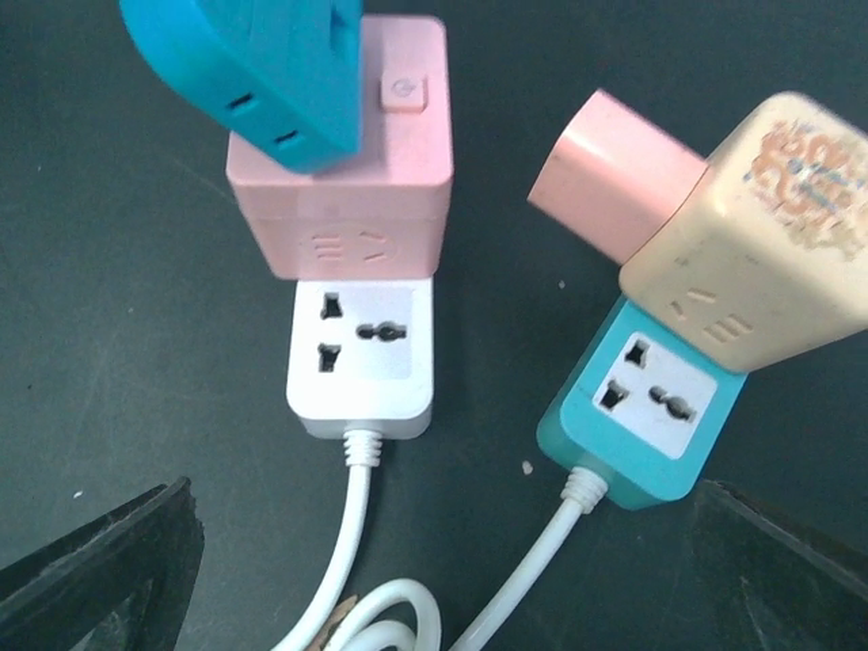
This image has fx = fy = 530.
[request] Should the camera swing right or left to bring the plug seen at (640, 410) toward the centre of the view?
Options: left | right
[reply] right
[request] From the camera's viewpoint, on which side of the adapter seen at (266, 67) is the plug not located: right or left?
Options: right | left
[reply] left
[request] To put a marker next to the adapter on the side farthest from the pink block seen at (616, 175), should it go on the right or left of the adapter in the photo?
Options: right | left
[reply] left
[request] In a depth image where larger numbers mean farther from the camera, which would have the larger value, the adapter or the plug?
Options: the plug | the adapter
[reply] the plug
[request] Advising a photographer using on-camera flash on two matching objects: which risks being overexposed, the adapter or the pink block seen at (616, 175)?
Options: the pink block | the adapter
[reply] the adapter
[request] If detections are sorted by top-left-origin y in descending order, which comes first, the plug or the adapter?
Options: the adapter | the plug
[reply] the plug
